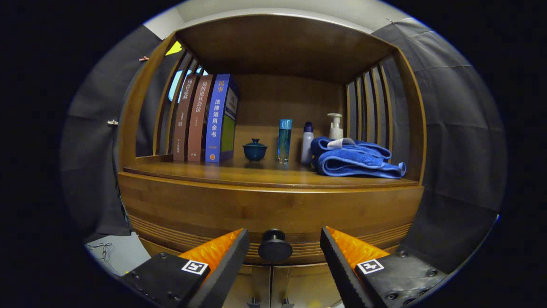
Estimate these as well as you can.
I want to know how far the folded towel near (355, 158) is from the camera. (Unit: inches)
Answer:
Approximately 9 inches
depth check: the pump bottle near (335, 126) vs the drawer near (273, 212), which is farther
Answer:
The pump bottle
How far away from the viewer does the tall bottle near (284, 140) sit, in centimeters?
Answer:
Approximately 43 centimeters
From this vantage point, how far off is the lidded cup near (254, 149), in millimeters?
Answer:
Approximately 416 millimeters
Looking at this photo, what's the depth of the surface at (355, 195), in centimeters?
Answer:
Approximately 17 centimeters
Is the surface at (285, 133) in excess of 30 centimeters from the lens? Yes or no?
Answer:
Yes
